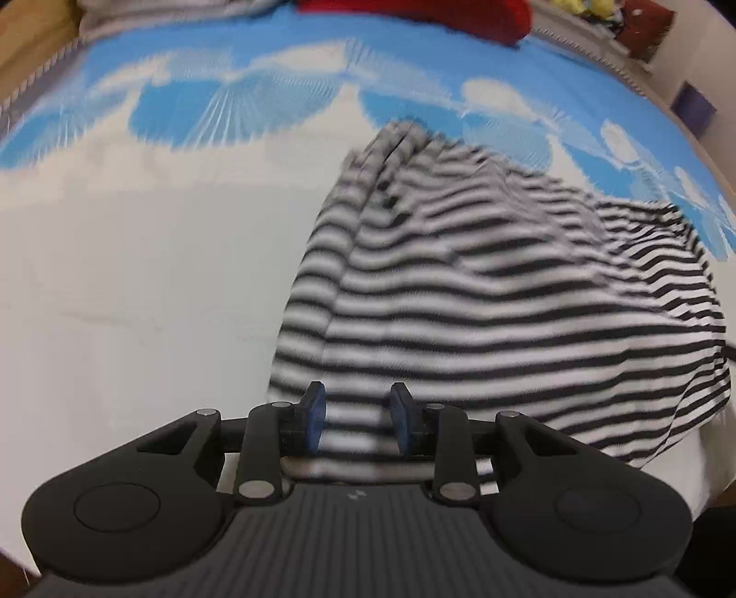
The point at (257, 151) lies at roughly 0.288 meters from the camera.
A straight line from the point at (188, 202) to the point at (269, 267) would be 0.102 meters long.
From where the picture was taken, the point at (241, 406) is about 0.187 meters away.
The segment joining the point at (257, 151) and the point at (158, 52) has a length of 0.434 meters.
